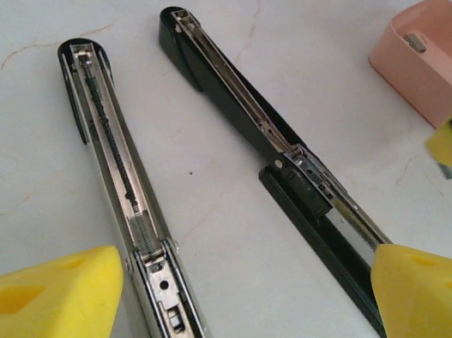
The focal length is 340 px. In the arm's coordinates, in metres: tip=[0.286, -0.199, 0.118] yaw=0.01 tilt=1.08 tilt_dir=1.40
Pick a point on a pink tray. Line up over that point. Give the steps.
Pink tray: pixel (412, 78)
Going straight down, the gripper lands at: (195, 302)
Offset right in the image ≈ 0.179 m
Offset up in the image ≈ 0.185 m
Image right, in the arm's axes = (cos(yaw), sin(yaw)) = (cos(0.01), sin(0.01)) = (1.000, 0.010)
Image up, in the arm's axes = (-sin(yaw), cos(yaw)) = (-0.010, 1.000)
Move = offset right × image right + offset up × image up = 0.179 × (1.000, 0.010) + 0.185 × (-0.010, 1.000) = (0.177, 0.187) m
Target = tip + move = (0.286, -0.199) + (0.177, 0.187) = (0.463, -0.012) m
Length of the move = √(0.177² + 0.187²) = 0.257 m
Lined up to begin with (within 0.02 m)? 0.257 ≥ 0.02, so no
